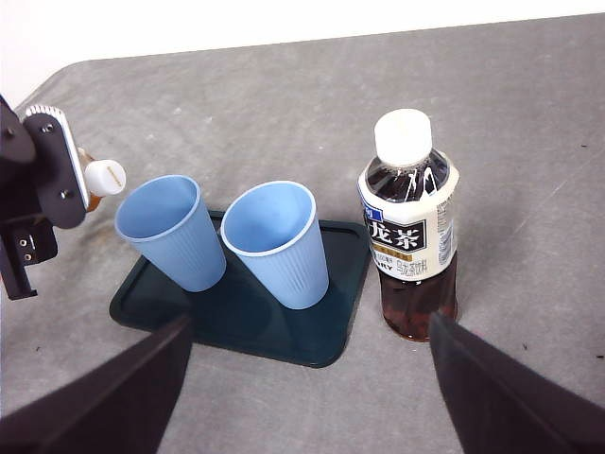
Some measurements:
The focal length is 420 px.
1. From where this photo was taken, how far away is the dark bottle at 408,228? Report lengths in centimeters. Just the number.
25.3
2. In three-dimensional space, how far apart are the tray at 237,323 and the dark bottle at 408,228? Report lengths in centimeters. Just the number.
22.6
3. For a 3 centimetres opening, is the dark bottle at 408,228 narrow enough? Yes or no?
No
